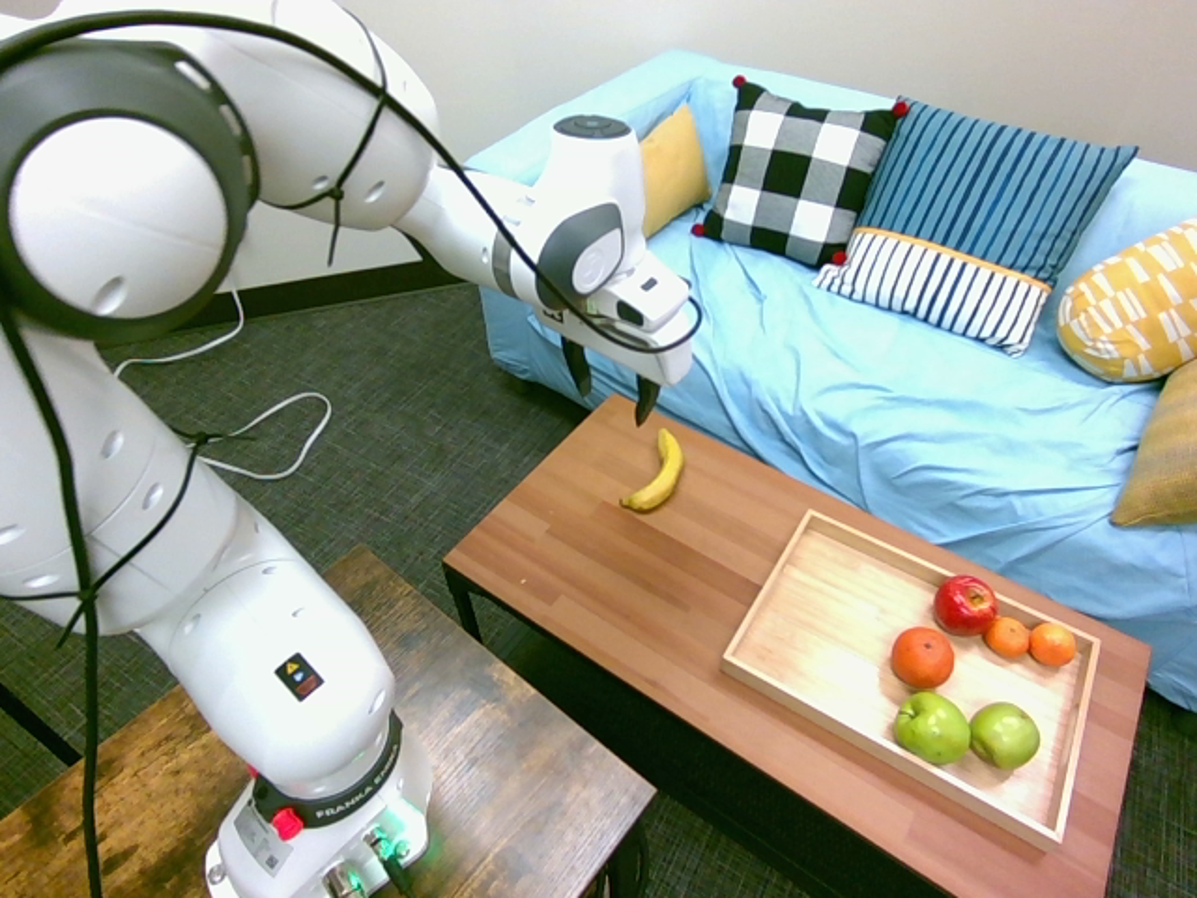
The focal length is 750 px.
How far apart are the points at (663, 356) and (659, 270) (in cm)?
8.7
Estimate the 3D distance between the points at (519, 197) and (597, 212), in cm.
7.0
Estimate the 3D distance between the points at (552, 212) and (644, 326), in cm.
16.9
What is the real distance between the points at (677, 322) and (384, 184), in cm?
38.8
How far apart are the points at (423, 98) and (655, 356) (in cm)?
40.8
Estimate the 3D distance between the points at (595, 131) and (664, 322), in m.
0.19
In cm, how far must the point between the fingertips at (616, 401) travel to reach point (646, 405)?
5.9
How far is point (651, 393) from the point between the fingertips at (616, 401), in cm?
6.7
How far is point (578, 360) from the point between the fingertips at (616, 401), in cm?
7.0
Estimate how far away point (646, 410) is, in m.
0.88
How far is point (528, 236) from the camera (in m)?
0.63
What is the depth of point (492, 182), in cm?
67.1
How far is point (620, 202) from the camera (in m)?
0.67
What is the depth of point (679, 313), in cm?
76.4
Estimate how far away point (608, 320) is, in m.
0.81
